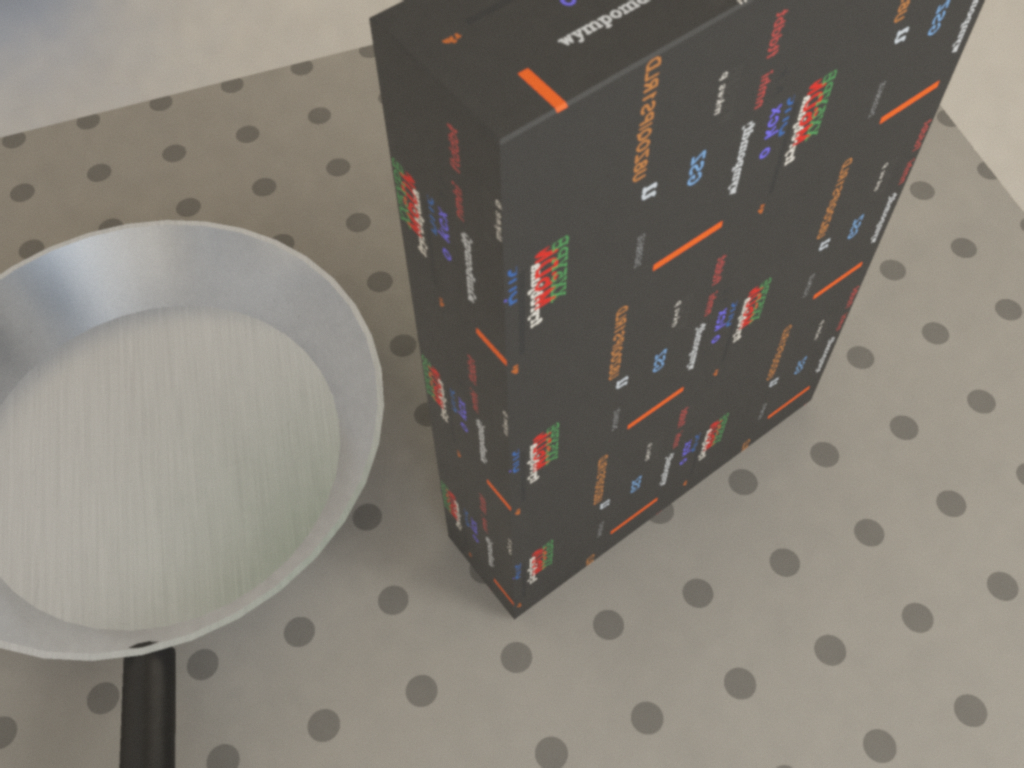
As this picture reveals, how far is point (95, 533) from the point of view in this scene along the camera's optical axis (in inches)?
21.21

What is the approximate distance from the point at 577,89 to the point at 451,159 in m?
0.038

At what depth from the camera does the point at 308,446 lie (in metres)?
0.562

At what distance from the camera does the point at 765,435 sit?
1.861 feet

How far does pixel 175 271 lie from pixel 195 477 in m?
0.120

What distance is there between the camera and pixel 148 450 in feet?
1.845

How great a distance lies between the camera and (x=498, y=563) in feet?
1.571

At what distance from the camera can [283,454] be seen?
1.838 ft

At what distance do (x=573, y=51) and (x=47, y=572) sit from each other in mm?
397

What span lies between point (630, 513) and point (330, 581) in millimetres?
148

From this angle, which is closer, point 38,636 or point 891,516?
point 38,636

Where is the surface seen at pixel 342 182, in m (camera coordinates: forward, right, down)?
(0.660, -0.102, -0.121)

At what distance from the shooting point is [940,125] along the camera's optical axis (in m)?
0.679

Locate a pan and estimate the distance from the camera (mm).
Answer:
[170,445], 564 mm

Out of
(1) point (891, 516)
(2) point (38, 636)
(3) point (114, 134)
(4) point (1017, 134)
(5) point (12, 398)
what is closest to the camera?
(2) point (38, 636)

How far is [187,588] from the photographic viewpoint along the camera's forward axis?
523mm

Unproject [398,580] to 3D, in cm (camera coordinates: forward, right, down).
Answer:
(52.8, -5.5, 9.5)
